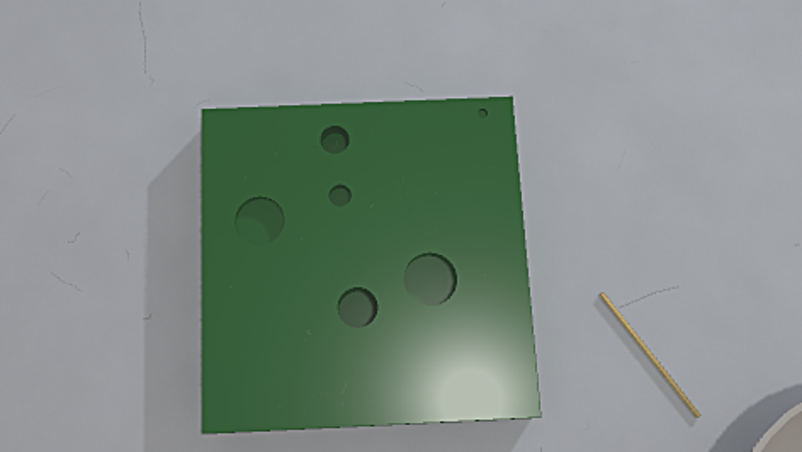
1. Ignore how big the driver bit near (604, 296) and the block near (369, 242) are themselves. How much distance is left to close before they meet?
3.9 cm
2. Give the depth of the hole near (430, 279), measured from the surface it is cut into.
1.0 cm
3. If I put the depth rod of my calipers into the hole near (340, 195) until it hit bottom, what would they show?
0.7 cm
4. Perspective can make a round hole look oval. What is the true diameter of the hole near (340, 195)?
1.1 cm
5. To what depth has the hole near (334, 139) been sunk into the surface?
1.3 cm
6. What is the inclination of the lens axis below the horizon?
78 deg
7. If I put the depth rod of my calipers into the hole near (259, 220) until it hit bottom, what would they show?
0.5 cm
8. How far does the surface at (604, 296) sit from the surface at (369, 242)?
12.3 cm
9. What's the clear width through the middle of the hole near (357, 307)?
2.0 cm
